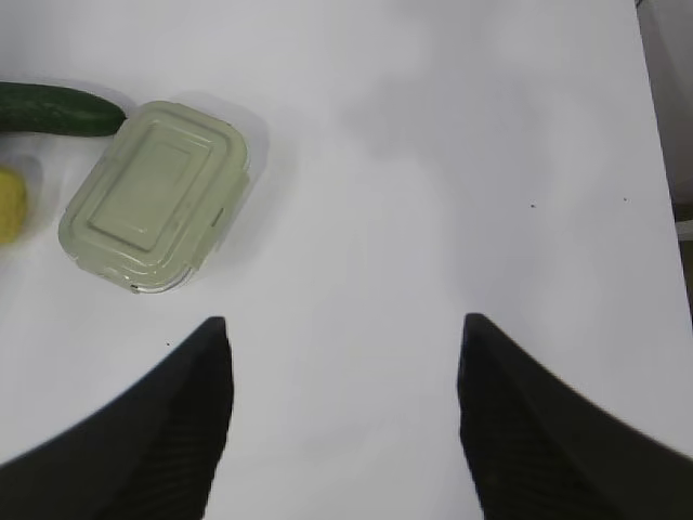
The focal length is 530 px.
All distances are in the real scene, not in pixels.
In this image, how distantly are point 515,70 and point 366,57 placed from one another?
139mm

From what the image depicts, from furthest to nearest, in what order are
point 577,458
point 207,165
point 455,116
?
point 455,116 > point 207,165 > point 577,458

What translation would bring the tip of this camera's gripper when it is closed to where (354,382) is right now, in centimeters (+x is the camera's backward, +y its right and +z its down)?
(-28.4, 0.5, 8.3)

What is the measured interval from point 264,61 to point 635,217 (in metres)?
0.354

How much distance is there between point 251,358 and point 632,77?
1.378 ft

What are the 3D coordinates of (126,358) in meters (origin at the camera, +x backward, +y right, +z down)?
(-0.412, -0.172, 0.091)

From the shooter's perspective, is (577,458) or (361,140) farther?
(361,140)

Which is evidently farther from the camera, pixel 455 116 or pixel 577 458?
pixel 455 116

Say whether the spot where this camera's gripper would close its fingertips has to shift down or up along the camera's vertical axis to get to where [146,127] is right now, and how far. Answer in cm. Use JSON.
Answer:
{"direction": "up", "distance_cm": 11.2}

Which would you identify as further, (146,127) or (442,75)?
(442,75)

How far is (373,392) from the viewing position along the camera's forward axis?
0.403 meters

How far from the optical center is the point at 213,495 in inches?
15.03

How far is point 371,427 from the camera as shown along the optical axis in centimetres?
39.5

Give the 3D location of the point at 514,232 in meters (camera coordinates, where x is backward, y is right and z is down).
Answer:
(-0.443, 0.138, -0.006)

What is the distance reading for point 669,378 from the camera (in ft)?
1.329

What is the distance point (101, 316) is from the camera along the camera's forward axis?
423 millimetres

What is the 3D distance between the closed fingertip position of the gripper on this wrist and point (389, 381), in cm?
29.8

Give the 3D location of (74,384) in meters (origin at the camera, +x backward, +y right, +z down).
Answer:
(-0.407, -0.209, 0.109)

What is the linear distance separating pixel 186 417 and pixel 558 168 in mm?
437

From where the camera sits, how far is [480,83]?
19.27 inches

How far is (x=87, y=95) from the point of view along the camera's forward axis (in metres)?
0.453

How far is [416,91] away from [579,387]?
28.4 centimetres

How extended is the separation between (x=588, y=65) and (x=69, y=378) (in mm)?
517

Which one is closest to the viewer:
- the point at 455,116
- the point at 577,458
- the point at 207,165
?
the point at 577,458

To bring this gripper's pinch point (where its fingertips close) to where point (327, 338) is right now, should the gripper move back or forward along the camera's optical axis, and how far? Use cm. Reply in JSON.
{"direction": "forward", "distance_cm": 29.5}

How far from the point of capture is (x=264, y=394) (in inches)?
15.86

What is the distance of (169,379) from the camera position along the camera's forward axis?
0.292 feet
